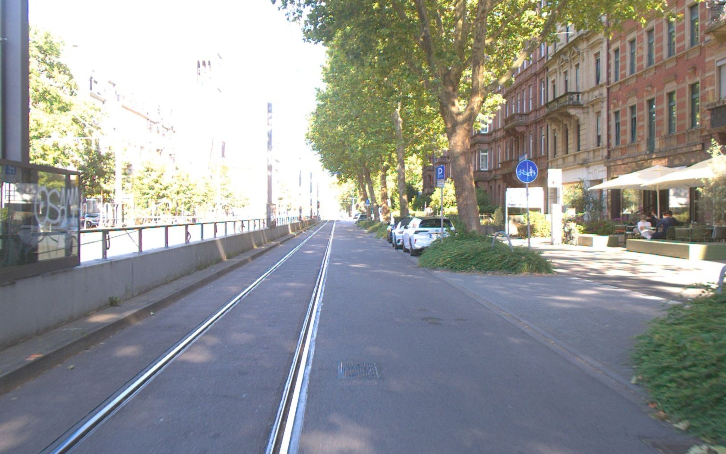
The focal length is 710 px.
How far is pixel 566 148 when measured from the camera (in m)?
50.9

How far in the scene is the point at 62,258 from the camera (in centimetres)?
870

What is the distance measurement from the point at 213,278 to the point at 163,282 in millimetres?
2698

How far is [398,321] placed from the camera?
1018 cm

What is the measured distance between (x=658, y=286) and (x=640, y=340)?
6.41 m

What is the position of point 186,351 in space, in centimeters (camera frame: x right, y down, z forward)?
(-193, 129, 782)

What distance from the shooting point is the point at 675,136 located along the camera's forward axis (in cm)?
3466

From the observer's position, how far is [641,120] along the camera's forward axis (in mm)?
38479

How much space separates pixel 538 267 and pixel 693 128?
1913 cm

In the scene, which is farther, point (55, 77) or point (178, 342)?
point (55, 77)

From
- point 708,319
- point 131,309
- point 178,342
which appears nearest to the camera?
point 708,319

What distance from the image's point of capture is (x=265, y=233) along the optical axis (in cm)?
3324

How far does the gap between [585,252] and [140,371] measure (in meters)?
19.5

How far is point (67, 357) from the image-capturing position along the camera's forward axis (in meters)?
7.44

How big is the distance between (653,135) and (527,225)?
25.8 ft

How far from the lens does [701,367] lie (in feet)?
18.7

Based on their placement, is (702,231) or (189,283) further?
(702,231)

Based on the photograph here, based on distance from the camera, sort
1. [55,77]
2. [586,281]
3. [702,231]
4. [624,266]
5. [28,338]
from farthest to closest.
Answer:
[55,77]
[702,231]
[624,266]
[586,281]
[28,338]

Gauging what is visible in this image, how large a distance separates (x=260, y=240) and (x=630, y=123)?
22.3 metres

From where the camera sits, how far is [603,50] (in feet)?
143

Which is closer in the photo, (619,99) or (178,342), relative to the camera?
(178,342)

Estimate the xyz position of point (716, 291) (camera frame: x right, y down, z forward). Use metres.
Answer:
(3.82, 0.66, 7.77)

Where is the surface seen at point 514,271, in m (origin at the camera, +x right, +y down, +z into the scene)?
(3.77, 1.06, 17.85)
